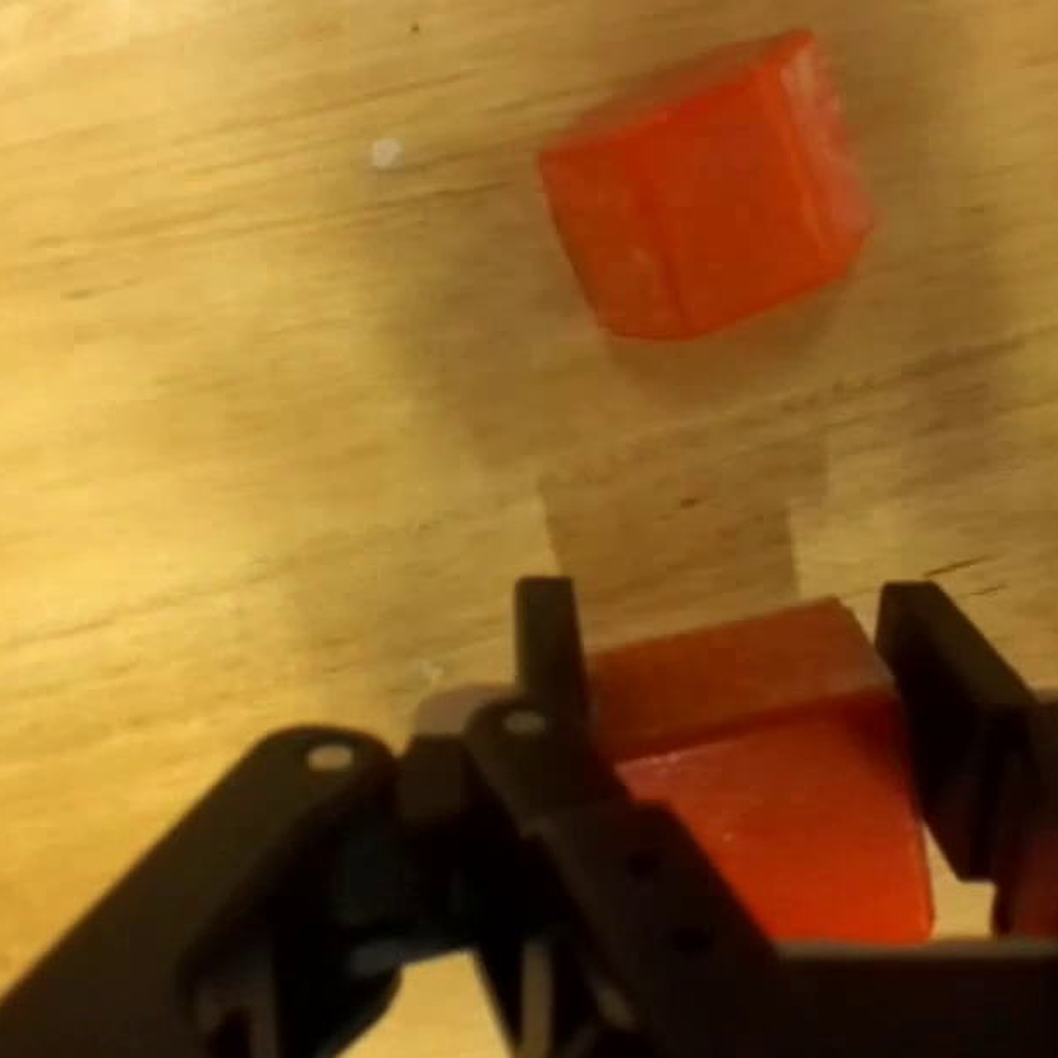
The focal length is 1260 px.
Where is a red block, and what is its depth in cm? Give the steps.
Pixel: (702, 178)
Opposite edges: (566, 250), (847, 138)
Size in the image = sqrt((847 - 566)**2 + (250 - 138)**2) = 302 px
True size ~ 4.0 cm
Distance from the camera = focal length * true size / size in the image = 1260 * 4.0 / 302 = 16.7 cm
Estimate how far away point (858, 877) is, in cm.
15.0
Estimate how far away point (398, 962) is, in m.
0.120
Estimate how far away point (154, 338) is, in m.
0.200
